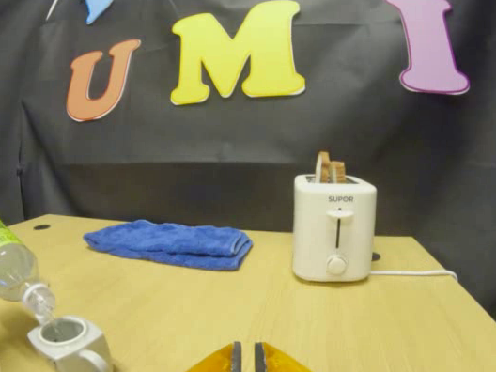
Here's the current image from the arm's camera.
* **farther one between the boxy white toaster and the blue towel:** the blue towel
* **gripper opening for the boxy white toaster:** 11.8 cm
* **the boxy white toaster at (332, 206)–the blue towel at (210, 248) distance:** 23.8 cm
